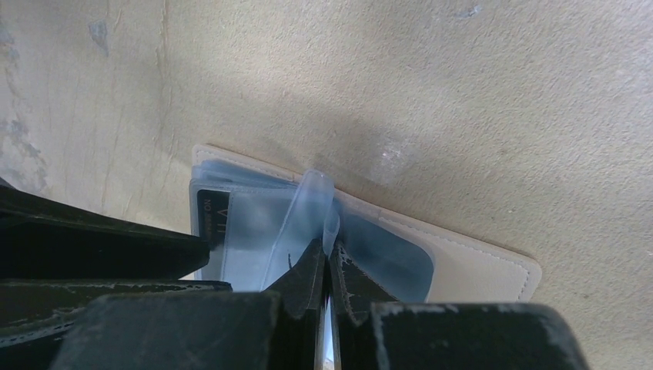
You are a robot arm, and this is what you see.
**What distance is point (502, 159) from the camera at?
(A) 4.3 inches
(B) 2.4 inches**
(A)

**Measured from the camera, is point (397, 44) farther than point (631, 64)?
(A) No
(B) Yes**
(B)

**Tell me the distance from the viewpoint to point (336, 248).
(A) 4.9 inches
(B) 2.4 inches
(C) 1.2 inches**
(A)

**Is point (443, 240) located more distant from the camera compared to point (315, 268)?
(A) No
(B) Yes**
(B)

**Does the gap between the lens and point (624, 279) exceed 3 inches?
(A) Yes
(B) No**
(A)

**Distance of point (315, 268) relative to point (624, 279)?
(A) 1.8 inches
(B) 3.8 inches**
(B)

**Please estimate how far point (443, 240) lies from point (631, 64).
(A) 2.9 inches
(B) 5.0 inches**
(A)

